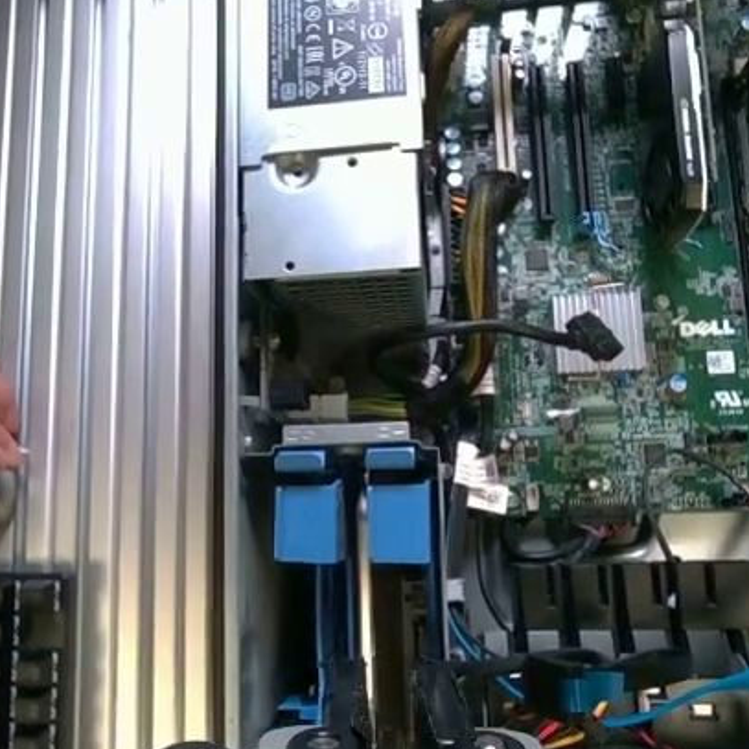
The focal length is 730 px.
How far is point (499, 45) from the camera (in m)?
0.409
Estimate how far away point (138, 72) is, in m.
0.473
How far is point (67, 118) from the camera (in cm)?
47.6
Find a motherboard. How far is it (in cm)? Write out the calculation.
Position in the image: (740, 297)
Endpoints: (678, 13), (703, 508)
Size in pixels = sqrt((703 - 678)^2 + (508 - 13)^2) = 496 px
Real size ≈ 23.8 cm
Distance = focal length * real size / size in pixels = 730 * 23.8 / 496 = 35.0 cm
